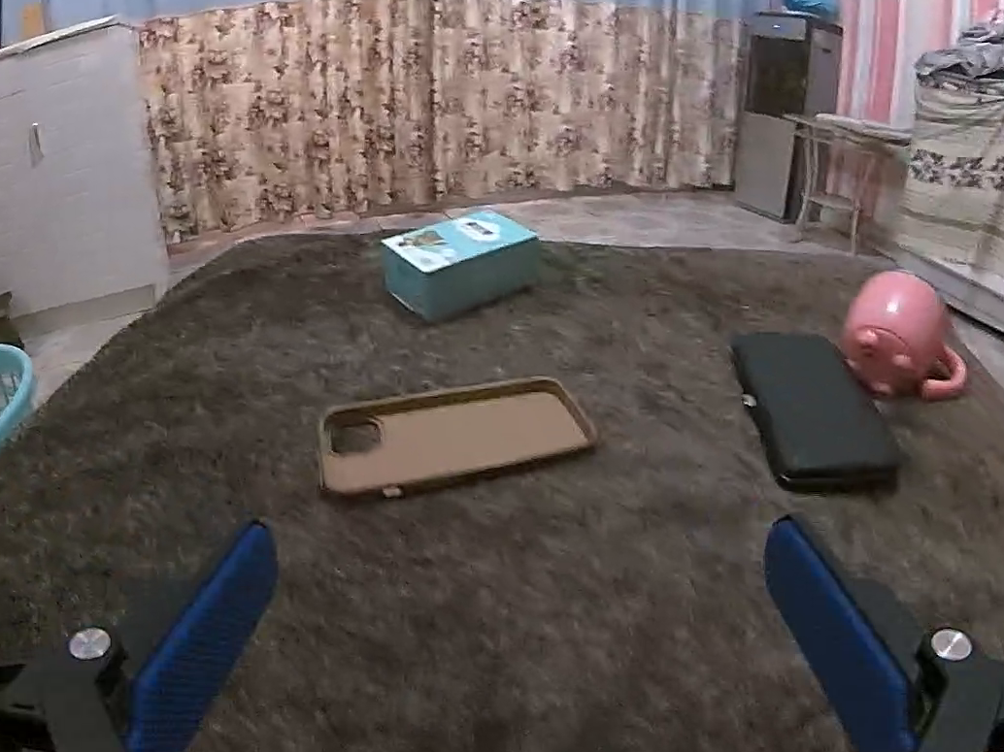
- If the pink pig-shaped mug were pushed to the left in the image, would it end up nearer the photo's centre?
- yes
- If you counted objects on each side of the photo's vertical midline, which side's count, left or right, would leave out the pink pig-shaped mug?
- left
